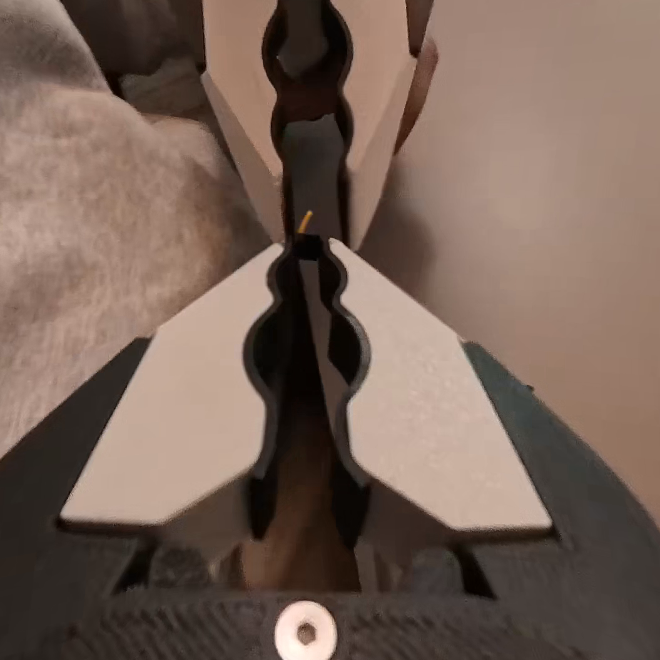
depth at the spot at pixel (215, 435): 7.7 cm
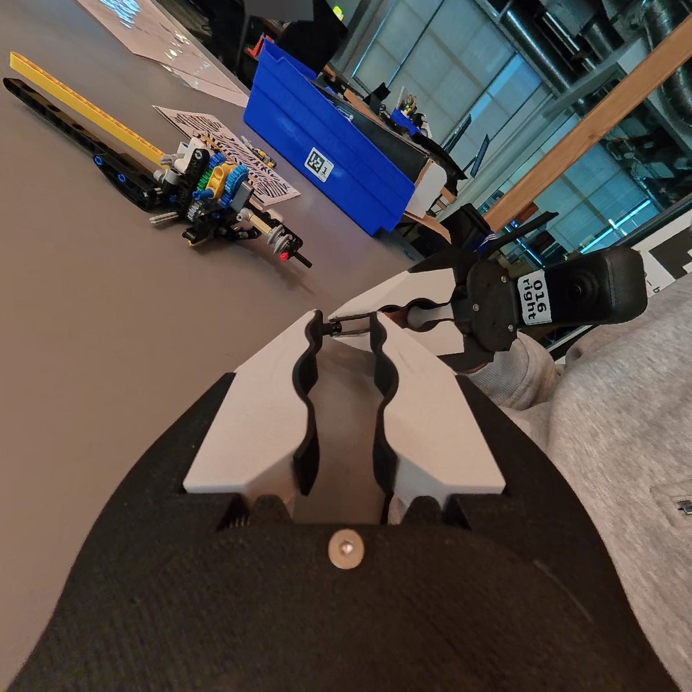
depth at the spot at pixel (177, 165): 20.6 cm
